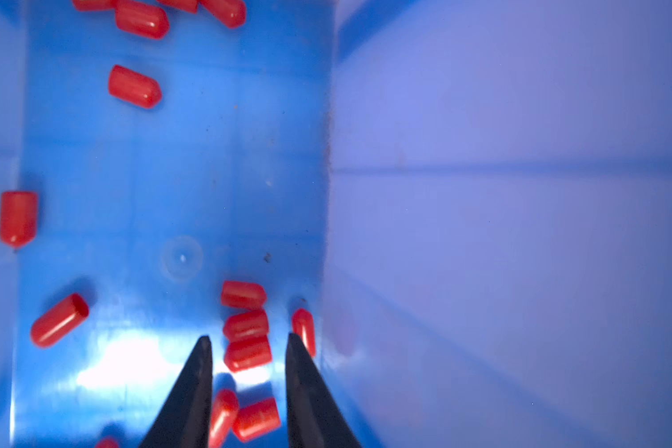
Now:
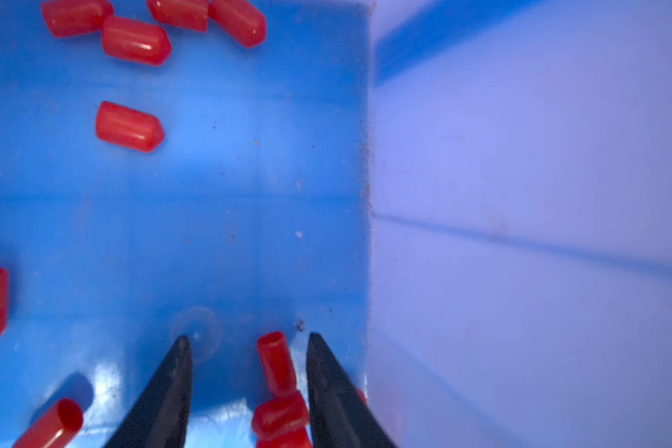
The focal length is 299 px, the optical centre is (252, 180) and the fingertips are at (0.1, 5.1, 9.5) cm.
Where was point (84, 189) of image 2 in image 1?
[97, 135]
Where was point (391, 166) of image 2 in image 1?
[344, 128]
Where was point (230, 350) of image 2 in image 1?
[210, 271]
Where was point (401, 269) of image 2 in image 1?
[347, 209]
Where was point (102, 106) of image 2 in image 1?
[114, 69]
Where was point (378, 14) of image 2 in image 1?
[341, 4]
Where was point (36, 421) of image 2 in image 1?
[55, 309]
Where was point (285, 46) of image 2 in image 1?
[263, 29]
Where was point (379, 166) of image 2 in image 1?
[336, 130]
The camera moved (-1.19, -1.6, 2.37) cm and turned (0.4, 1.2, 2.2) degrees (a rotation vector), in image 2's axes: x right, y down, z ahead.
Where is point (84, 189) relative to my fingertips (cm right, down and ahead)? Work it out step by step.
In image 1: (97, 135)
Lens distortion: small, but non-square pixels can throw off triangulation
Estimated depth ≈ 9.5 cm
Right of the camera = (x − centre x) × depth / focal length = (84 − 252) × 9.5 / 299 = -5.3 cm
Down from the camera = (y − centre y) × depth / focal length = (189 − 180) × 9.5 / 299 = 0.3 cm
Offset = (right, down, depth) − fingertips = (-5.3, 0.3, 9.5) − (0.1, 5.1, 9.5) = (-5.4, -4.8, 0.0) cm
Between the fingers? no
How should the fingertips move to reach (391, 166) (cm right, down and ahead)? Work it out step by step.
In image 1: (344, 128)
Lens distortion: small
With the camera's turn undone = (344, 128) rotated by (-0.4, -1.2, -2.2) degrees = (335, 127)
Shift in x = 335 − 391 = -56 px
Pixels from centre = 335 − 252 = 83 px
Depth = (focal length × move right − pixels from centre × move ahead) / shift = (299 × (-1.19) − 83 × 2.37) / (-56) = (-355.81 − 196.71) / (-56) = -552.52 / (-56) = 9.9 cm
Right of the camera = (x − centre x) × depth / focal length = (391 − 252) × 9.9 / 299 = 4.6 cm
Down from the camera = (y − centre y) × depth / focal length = (166 − 180) × 9.9 / 299 = -0.5 cm
Offset = (right, down, depth) − fingertips = (4.6, -0.5, 9.9) − (0.1, 5.1, 9.5) = (4.5, -5.6, 0.4) cm
Between the fingers? no
